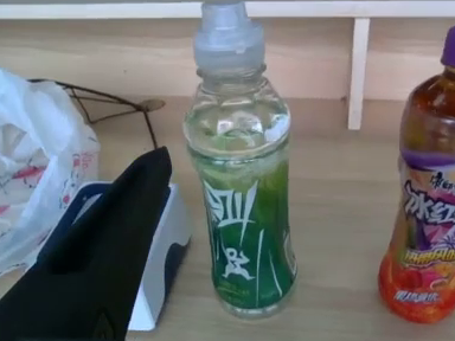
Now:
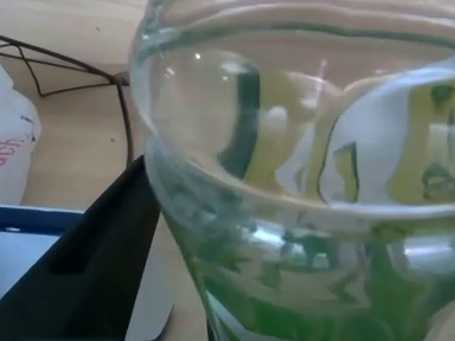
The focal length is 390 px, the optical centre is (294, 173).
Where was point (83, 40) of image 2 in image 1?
[115, 80]
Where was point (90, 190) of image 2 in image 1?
hidden
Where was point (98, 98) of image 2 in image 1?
[131, 122]
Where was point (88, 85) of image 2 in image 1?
[121, 113]
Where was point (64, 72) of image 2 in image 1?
[104, 105]
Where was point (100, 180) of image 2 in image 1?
hidden
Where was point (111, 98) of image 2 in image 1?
[140, 121]
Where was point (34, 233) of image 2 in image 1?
hidden
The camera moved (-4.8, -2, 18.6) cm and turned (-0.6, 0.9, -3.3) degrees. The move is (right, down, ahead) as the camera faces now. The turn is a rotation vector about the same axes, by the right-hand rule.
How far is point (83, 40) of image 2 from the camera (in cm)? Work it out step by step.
In image 1: (115, 80)
Lens distortion: small
Corrected for the turn = (115, 80) rotated by (0.6, -0.9, 3.3) degrees = (113, 65)
Disparity in x = 113 − 83 = 30 px
Pixels from centre = 113 − 294 = -181 px
Depth = (focal length × move right − pixels from centre × move ahead) / disparity = (390 × (-4.8) − (-181) × 18.6) / 30 = (-1872 − (-3366.6)) / 30 = 1494.6 / 30 = 49.8 cm
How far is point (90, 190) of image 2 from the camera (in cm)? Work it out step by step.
In image 1: hidden, so can't triangulate
Depth by eye ≈ 29.8 cm
